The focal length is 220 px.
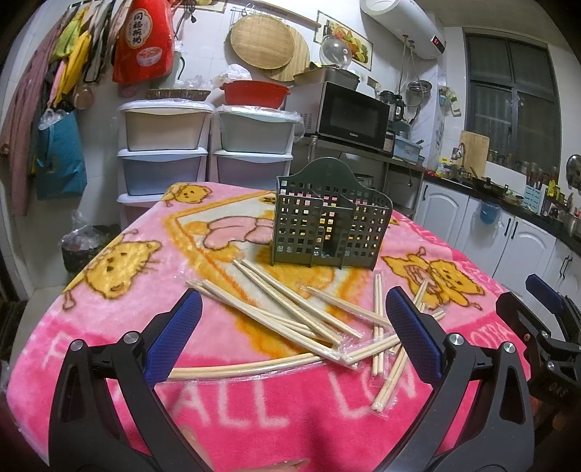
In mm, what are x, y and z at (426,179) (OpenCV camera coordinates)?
(1099, -419, 1528)

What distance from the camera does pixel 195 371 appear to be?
144 mm

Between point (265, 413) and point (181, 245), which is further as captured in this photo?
point (181, 245)

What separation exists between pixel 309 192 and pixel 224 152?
0.523 metres

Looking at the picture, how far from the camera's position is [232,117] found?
2.342 ft

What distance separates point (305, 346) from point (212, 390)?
9.4 centimetres

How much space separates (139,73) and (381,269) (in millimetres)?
1033

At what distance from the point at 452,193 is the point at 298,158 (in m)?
1.196

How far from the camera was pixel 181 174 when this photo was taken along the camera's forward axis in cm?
73.4

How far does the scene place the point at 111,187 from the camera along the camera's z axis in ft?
2.636

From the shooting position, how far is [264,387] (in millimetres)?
147

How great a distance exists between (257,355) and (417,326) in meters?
0.152

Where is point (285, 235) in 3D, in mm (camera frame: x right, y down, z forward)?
(-7, 6, 320)

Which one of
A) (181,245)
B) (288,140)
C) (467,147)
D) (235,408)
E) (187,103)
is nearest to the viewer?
(235,408)

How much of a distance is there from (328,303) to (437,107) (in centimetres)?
227.3

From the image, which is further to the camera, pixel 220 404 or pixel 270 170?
pixel 270 170

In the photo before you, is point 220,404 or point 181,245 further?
point 181,245

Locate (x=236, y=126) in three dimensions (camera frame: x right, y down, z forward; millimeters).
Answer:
(-195, -382, 738)

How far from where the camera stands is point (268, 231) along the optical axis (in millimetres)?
447

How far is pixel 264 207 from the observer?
59.0cm

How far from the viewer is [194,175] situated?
30.78 inches

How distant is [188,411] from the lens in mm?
112

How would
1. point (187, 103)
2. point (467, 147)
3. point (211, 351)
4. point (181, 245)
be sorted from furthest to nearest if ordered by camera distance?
point (467, 147) > point (187, 103) > point (181, 245) > point (211, 351)
